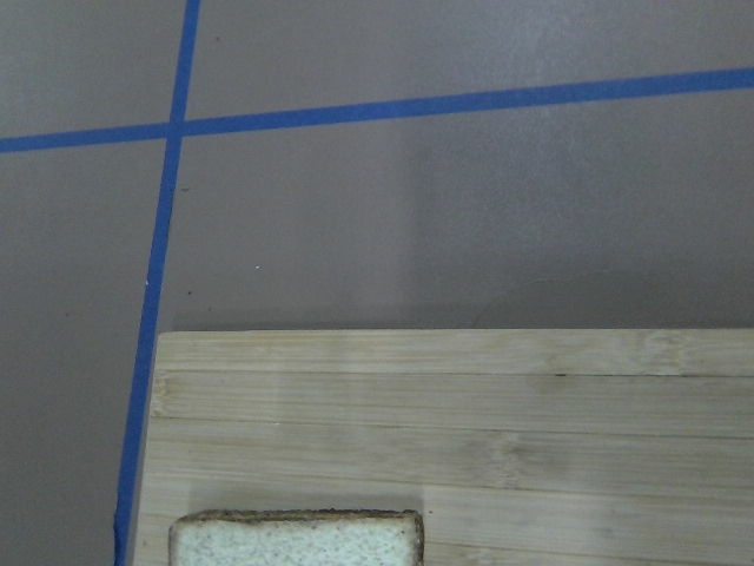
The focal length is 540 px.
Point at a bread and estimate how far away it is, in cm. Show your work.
Pixel: (328, 537)
Opposite edges: (170, 537), (422, 537)
Size in pixels = 422 - 170 = 252 px
True size ~ 11.1 cm
Depth = focal length * true size / size in pixels = 540 * 11.1 / 252 = 23.8 cm
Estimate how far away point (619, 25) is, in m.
0.271
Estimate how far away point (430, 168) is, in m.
0.279
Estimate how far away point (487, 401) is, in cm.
23.1
